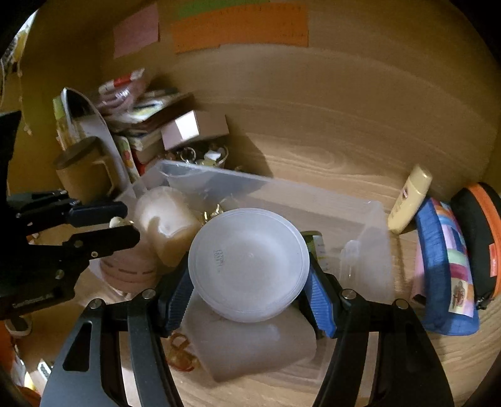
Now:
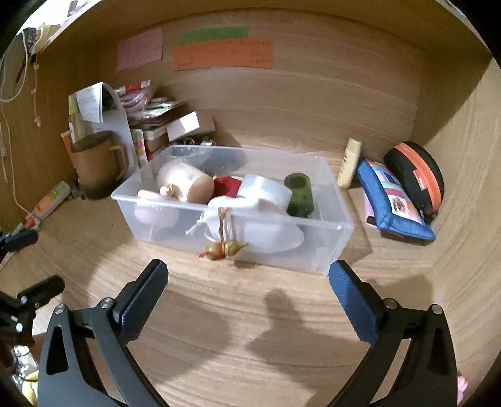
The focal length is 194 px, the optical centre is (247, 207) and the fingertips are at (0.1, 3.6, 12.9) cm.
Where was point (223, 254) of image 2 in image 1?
[190, 367]
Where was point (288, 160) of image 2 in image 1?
[322, 198]
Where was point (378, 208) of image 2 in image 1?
[433, 301]
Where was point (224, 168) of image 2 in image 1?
[231, 195]
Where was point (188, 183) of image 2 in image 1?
[165, 237]
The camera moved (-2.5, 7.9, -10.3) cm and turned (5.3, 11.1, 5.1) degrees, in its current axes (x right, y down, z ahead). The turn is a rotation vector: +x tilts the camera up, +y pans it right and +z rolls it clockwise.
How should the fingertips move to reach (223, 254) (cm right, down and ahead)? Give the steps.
Match in image 1: (190, 367)
Lens distortion: too large to triangulate
Depth by eye ≈ 18.2 cm
Right of the camera ≈ -2.3 cm
Down from the camera ≈ 4.6 cm
From the fingertips = (right, down, depth) − fingertips = (-2.3, 4.6, 18.2) − (0.1, 3.6, 12.9) = (-2.4, 1.0, 5.3) cm
Between the fingers? no
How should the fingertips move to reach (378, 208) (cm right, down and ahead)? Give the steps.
Match in image 1: (433, 301)
Lens distortion: too large to triangulate
Depth by eye ≈ 22.6 cm
Right of the camera ≈ 18.4 cm
Down from the camera ≈ 0.2 cm
From the fingertips = (right, down, depth) − fingertips = (18.4, 0.2, 22.6) − (0.1, 3.6, 12.9) = (18.3, -3.4, 9.7) cm
Between the fingers? no
